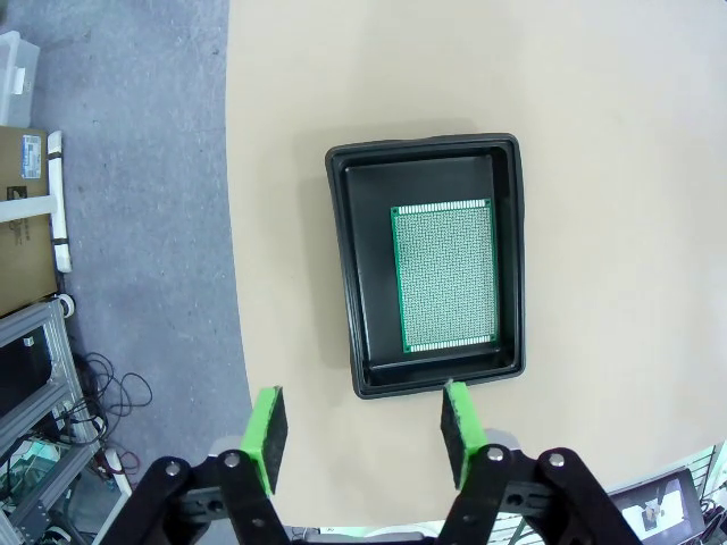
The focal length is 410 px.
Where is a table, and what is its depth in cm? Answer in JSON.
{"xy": [615, 170], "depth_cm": 30.5}
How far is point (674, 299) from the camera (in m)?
0.336
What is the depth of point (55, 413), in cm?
106.1
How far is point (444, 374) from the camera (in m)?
0.321
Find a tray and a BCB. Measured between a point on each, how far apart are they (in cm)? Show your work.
Tray: pixel (369, 273), depth ~ 31.6 cm
BCB: pixel (444, 277), depth ~ 31.9 cm
Offset across the image ~ 5.9 cm
Depth offset = 31.9 - 31.6 = 0.3 cm
Straight-line distance = sqrt(offset across the image**2 + depth offset**2) = sqrt(5.9**2 + 0.3**2) = 5.9 cm
